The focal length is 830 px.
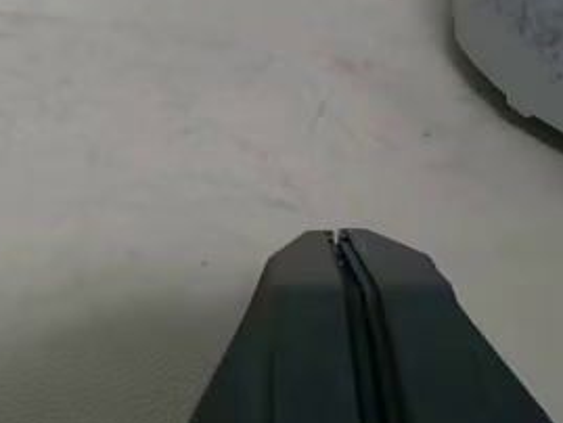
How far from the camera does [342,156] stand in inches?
5.45

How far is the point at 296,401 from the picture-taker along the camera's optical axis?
66 millimetres

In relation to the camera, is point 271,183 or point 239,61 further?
point 239,61

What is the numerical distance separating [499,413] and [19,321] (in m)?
0.064

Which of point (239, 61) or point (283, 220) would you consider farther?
point (239, 61)

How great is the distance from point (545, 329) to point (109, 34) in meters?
0.093

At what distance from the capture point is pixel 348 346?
72 millimetres

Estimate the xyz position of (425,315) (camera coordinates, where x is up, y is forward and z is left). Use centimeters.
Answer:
(-0.9, 7.5, -1.3)

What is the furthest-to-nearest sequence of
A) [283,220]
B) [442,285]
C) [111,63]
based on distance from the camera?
[111,63] > [283,220] > [442,285]

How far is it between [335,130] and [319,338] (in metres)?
0.074

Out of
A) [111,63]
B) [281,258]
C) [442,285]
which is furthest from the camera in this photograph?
[111,63]

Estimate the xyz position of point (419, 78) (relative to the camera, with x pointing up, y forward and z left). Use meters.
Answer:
(0.025, 0.157, -0.026)

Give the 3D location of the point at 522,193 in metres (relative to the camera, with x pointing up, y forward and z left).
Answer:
(0.003, 0.137, -0.040)

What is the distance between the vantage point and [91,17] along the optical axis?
0.157m

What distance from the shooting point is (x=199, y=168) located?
13.1 cm

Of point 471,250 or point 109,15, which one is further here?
point 109,15

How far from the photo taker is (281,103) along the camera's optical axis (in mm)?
146

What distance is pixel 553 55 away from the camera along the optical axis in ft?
0.442

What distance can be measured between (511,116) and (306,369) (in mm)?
97

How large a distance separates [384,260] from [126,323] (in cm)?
3.7

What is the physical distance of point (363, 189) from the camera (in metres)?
0.133

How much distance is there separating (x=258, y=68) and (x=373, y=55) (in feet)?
0.078

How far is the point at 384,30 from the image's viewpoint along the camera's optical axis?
168 millimetres
